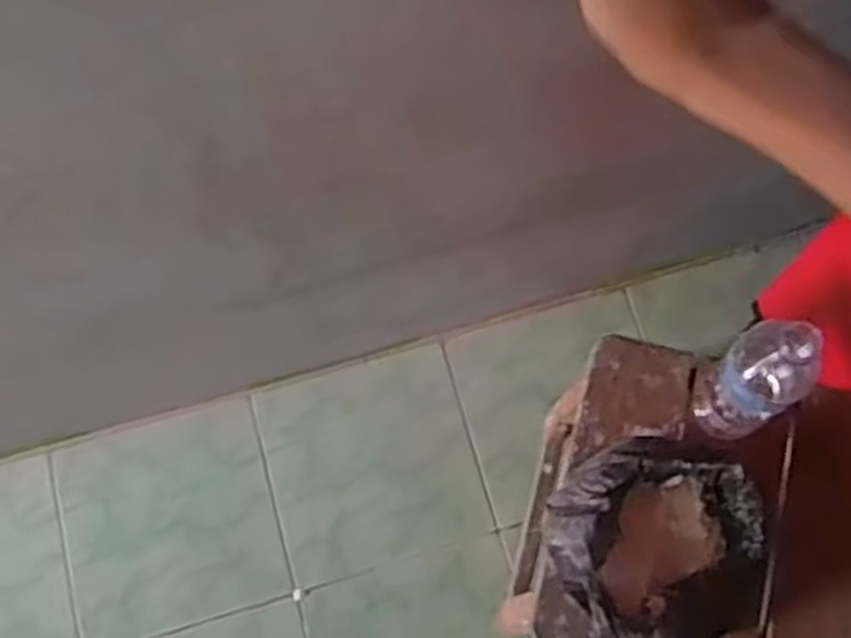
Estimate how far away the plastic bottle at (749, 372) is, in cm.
77.6
